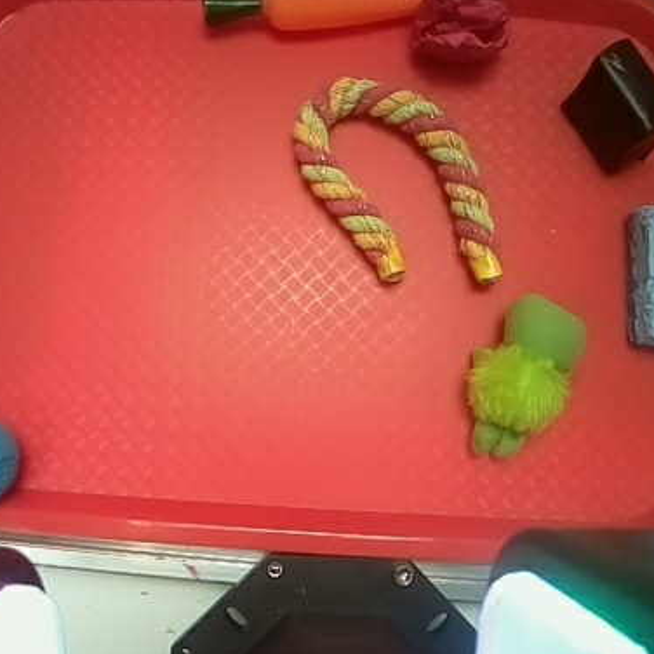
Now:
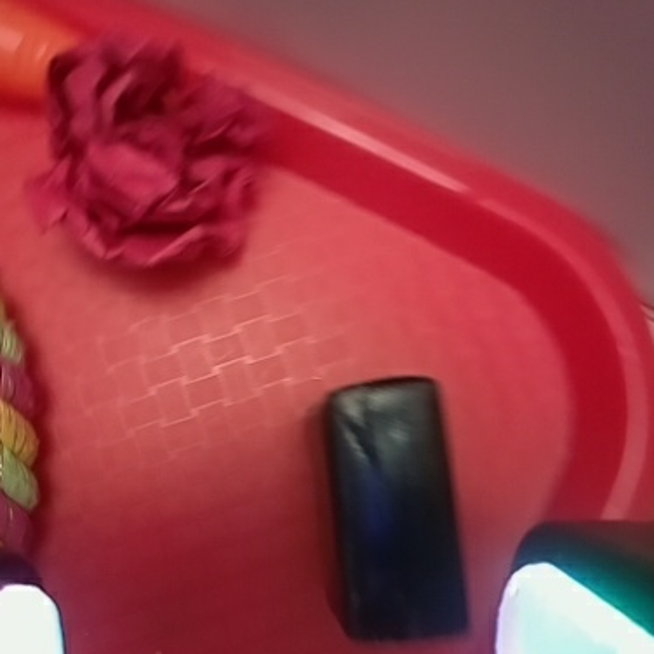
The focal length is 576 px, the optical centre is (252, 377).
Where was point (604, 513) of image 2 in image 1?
out of view
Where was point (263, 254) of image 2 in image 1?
[508, 51]
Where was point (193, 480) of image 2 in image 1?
[528, 154]
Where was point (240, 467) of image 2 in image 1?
[545, 141]
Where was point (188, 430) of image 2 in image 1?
[516, 134]
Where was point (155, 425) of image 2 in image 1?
[501, 137]
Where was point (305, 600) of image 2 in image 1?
[600, 186]
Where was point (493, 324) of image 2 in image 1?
hidden
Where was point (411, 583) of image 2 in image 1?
out of view
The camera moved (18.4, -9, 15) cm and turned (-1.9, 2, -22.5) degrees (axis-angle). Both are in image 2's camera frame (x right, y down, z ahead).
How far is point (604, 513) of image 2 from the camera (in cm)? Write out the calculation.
In image 1: out of view, so can't triangulate
Depth ≈ 13.3 cm
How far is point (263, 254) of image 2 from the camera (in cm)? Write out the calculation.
In image 1: (508, 51)
Lens distortion: too large to triangulate
Depth ≈ 14.9 cm
